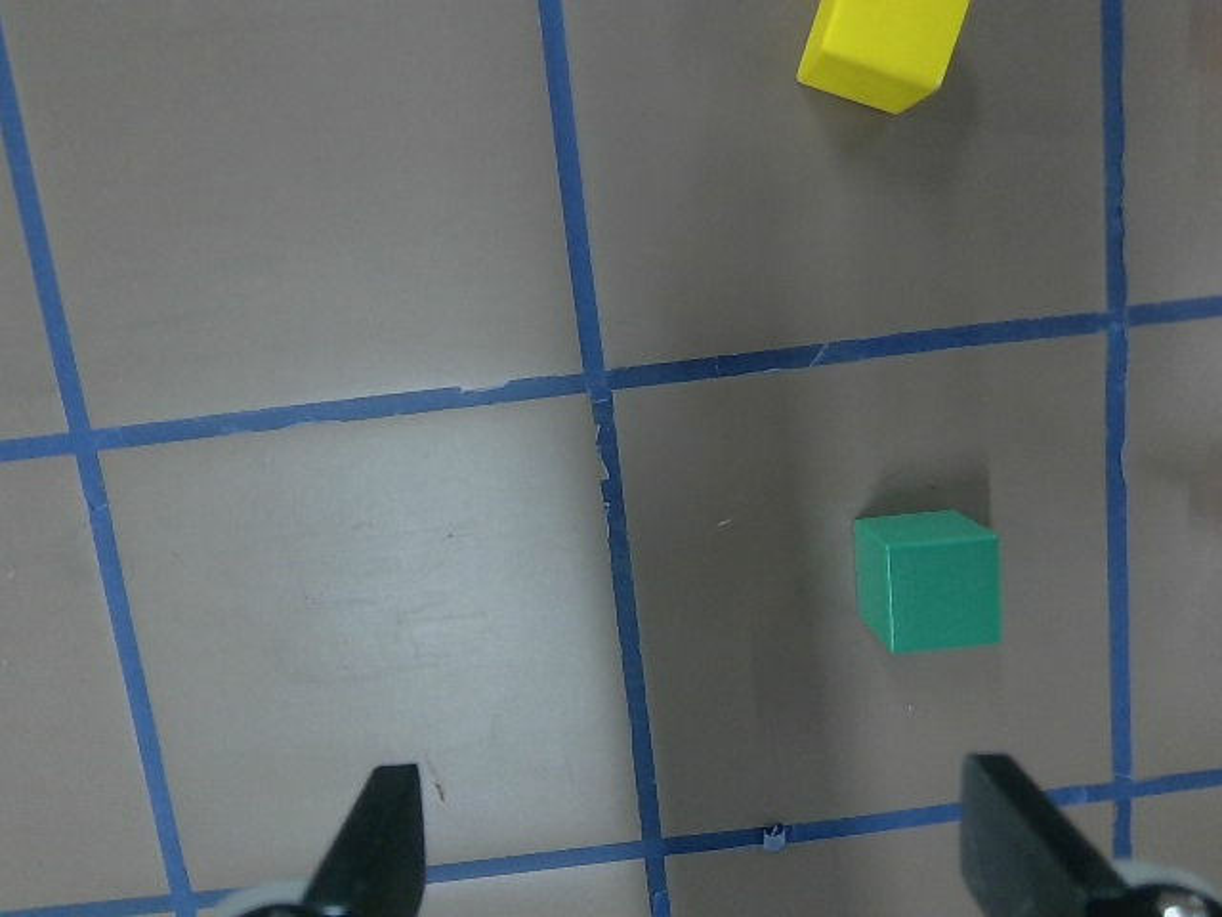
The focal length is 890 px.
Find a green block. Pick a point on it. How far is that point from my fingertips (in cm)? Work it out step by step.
Where the fingertips would meet: at (684, 779), depth ≈ 16.0 cm
Green block: at (927, 581), depth ≈ 37.8 cm
Forward = object depth - fingertip depth = 37.8 - 16.0 = 21.8 cm
Right of the fingertips ≈ 12.0 cm
Down from the fingertips ≈ -0.6 cm
Total distance = sqrt(forward^2 + right^2 + down^2) = sqrt(21.8^2 + 12.0^2 + (-0.6)^2) = 24.9 cm
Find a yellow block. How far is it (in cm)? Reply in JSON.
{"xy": [879, 50], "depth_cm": 34.1}
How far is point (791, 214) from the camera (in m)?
0.400
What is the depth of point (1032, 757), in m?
0.449
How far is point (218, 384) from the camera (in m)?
0.407
